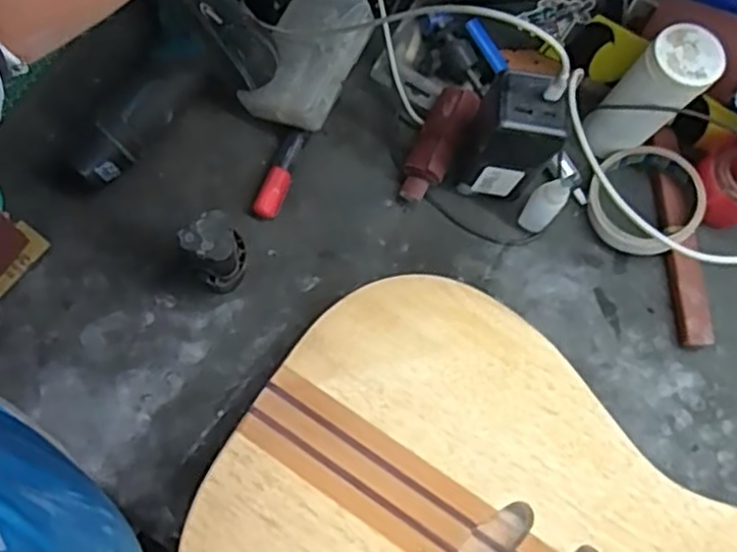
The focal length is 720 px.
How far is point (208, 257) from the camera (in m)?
0.521
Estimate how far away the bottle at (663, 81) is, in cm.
56.0
